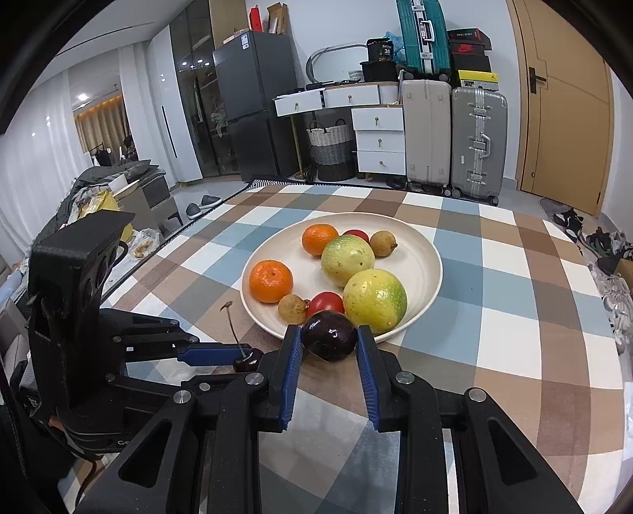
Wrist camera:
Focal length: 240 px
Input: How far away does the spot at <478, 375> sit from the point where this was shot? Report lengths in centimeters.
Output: Estimated at 15 centimeters.
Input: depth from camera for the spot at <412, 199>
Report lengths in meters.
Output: It's 0.39 meters away.
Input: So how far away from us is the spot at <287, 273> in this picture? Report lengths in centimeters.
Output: 23 centimeters.
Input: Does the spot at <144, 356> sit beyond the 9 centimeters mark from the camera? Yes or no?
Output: yes
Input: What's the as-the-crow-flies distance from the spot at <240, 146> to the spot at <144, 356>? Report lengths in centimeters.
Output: I'd say 276 centimeters.
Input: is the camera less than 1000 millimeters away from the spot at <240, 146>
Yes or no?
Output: no
